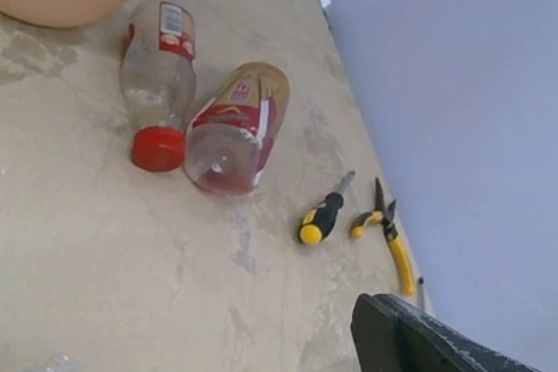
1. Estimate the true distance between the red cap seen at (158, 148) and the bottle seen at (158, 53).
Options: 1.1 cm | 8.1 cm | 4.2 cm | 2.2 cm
8.1 cm
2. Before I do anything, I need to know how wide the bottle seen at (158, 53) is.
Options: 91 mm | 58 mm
58 mm
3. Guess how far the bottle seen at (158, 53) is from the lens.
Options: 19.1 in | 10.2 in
19.1 in
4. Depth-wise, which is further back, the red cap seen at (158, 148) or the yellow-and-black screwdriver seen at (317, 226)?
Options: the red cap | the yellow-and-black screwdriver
the yellow-and-black screwdriver
